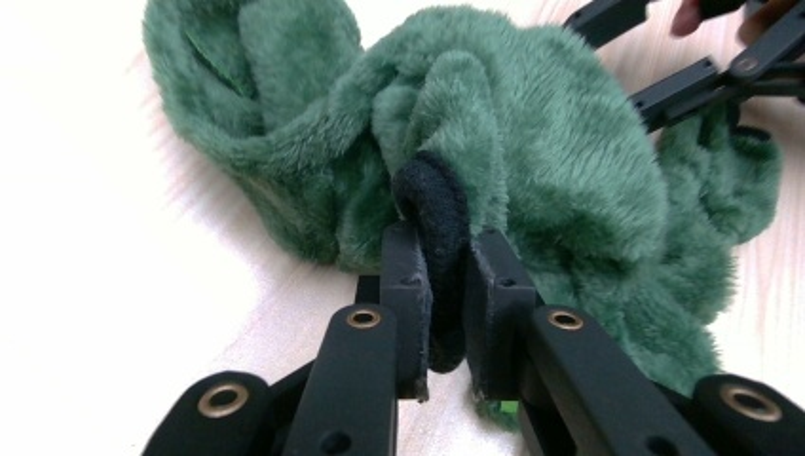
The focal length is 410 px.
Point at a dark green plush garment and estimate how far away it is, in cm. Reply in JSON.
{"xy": [625, 213], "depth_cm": 12.0}
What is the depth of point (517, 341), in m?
0.08
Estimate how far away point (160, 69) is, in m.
0.14
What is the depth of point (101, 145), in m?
0.16
